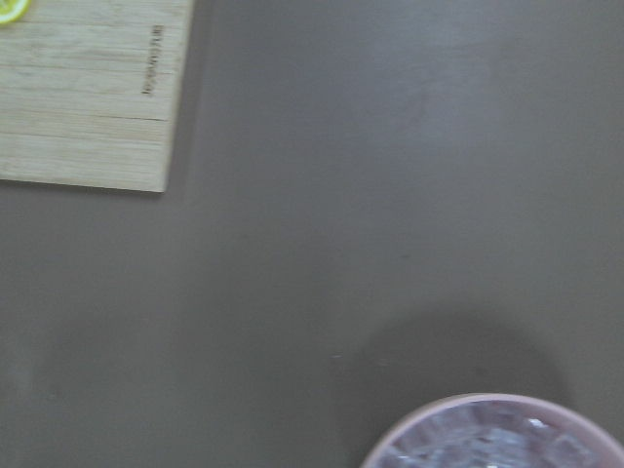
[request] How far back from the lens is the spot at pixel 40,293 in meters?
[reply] 0.417
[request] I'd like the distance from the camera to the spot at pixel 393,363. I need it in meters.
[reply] 0.383
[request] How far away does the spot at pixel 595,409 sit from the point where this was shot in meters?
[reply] 0.366
